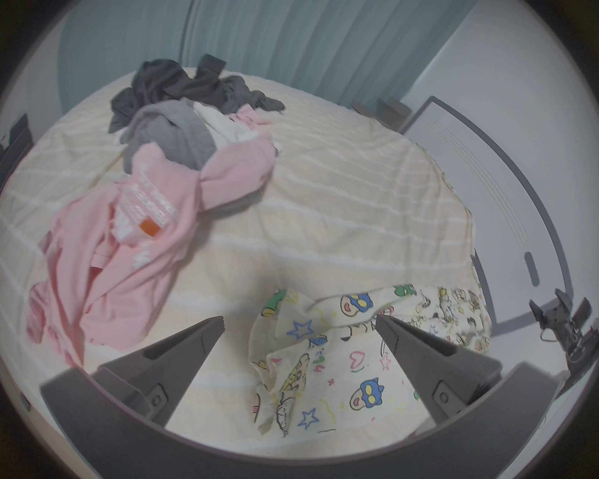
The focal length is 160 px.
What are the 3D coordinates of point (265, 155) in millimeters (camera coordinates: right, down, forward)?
(-49, -124, 222)

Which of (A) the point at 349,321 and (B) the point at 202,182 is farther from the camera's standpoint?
(A) the point at 349,321

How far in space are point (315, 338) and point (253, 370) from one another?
0.238 ft

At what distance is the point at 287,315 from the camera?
148 mm

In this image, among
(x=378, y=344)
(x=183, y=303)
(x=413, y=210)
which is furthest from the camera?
(x=413, y=210)

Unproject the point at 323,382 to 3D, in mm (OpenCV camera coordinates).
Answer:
(26, 149, 134)

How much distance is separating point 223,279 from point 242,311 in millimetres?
40

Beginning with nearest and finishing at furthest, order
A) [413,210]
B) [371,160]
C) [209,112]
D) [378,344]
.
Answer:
[378,344]
[209,112]
[413,210]
[371,160]

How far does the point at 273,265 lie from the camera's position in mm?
194

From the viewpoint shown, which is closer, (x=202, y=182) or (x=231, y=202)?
(x=202, y=182)

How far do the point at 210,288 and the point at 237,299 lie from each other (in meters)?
0.031

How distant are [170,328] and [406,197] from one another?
1.962ft

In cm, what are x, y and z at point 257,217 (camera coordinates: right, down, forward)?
(-5.7, -3.0, 21.9)

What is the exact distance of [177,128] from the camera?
13.5 cm

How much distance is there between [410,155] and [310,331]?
77.7 centimetres

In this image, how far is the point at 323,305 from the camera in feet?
0.552

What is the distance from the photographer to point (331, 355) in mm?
136

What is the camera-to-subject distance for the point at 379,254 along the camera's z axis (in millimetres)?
278

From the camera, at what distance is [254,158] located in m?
0.197

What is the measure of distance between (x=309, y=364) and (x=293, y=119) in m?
0.592

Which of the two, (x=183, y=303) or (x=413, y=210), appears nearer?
(x=183, y=303)

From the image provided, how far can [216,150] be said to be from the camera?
160mm

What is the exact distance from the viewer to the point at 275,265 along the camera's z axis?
195mm
